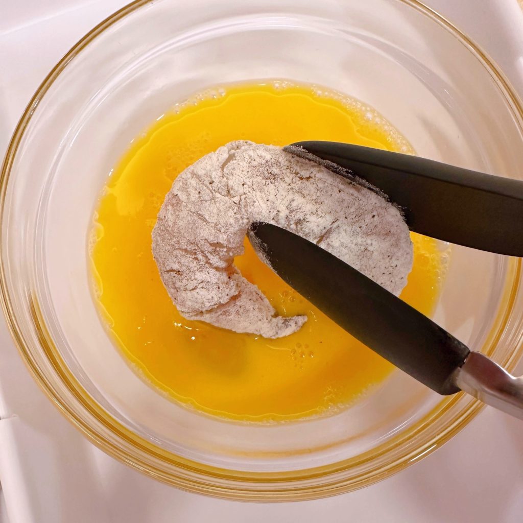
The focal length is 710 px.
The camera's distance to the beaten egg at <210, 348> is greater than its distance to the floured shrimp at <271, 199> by 3.2 cm.
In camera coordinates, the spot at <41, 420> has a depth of 18.8 cm.
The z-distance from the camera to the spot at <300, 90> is 22.2 cm.
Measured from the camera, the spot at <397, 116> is 21.9 cm away.
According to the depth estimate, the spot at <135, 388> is 20.4 cm from the camera.
